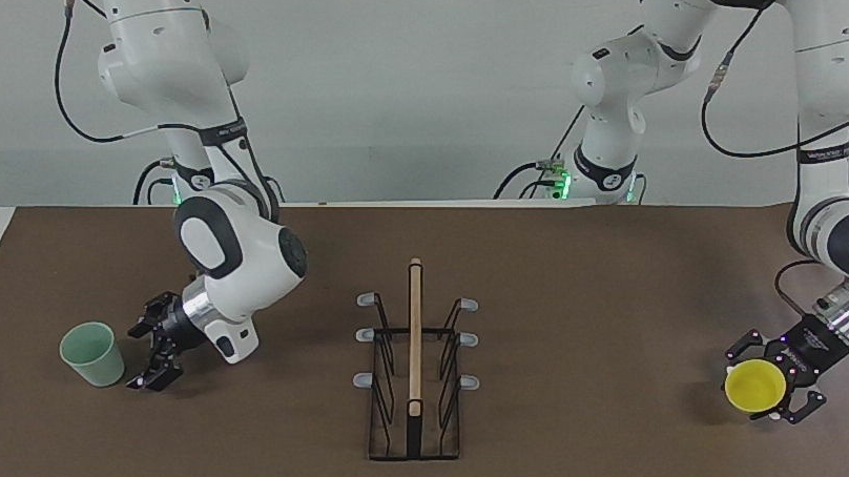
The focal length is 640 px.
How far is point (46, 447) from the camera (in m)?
0.943
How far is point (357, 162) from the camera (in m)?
1.945
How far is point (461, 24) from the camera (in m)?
1.612
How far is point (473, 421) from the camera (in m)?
0.980
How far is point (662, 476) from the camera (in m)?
0.930
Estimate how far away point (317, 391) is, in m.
1.006
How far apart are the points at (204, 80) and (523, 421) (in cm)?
65.0
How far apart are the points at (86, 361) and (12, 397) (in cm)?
14.8
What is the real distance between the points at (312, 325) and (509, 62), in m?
1.021
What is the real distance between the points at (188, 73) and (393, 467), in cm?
58.7
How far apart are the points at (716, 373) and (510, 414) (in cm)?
34.3
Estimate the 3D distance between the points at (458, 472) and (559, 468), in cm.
14.8
